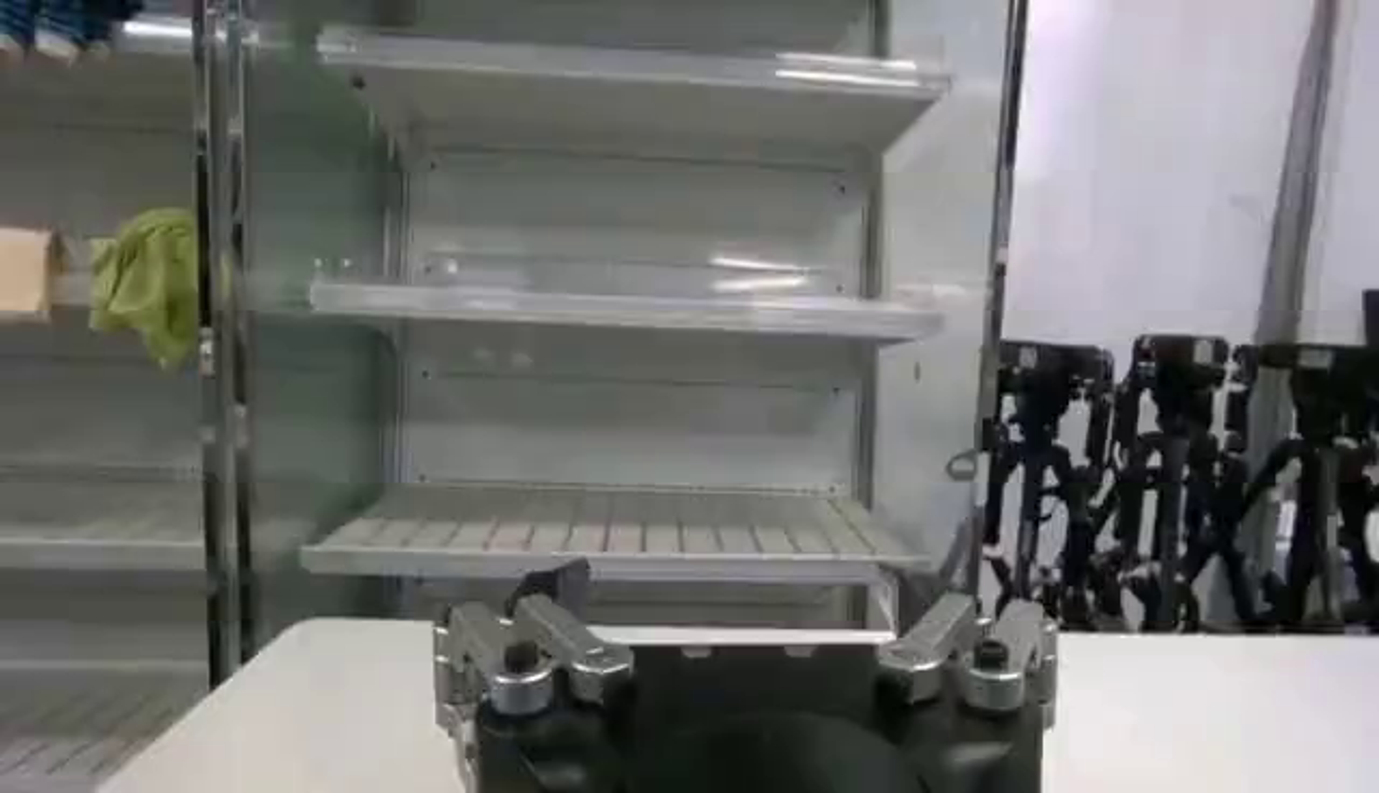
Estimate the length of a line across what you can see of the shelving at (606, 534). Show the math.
Actual span ≈ 87.3 cm
Edge pixels: (339, 529), (897, 540)
Apparent span = √((897 − 339)² + (540 − 529)²) = 558 px
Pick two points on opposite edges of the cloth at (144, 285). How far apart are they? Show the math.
Actual span ≈ 17.0 cm
Edge pixels: (144, 214), (144, 339)
Apparent span = 339 − 214 = 125 px
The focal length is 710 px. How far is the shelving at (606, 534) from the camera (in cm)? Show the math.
Depth = focal length × actual span / apparent span = 710 × 87.3 / 558 = 111.1 cm
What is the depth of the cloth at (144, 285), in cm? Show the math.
Depth = focal length × actual span / apparent span = 710 × 17.0 / 125 = 96.6 cm
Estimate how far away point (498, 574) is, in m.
1.016
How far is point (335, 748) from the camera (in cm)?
44.9
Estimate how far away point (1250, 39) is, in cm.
161.6
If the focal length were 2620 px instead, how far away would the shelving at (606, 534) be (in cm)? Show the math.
Depth = focal length × actual span / apparent span = 2620 × 87.3 / 558 = 409.9 cm
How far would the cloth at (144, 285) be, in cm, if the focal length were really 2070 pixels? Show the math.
Depth = focal length × actual span / apparent span = 2070 × 17.0 / 125 = 281.5 cm
